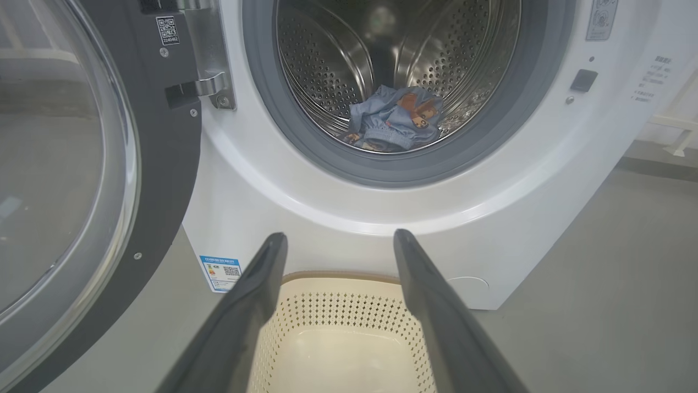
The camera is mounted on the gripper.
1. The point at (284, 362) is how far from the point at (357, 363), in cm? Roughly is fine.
About 11 cm
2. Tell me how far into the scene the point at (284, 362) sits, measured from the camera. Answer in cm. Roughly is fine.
About 41 cm
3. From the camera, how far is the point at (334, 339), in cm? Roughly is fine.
About 44 cm
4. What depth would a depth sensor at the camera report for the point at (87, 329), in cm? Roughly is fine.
About 20 cm
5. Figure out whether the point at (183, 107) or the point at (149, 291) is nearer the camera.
The point at (183, 107)
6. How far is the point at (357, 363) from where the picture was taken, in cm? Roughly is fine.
About 42 cm
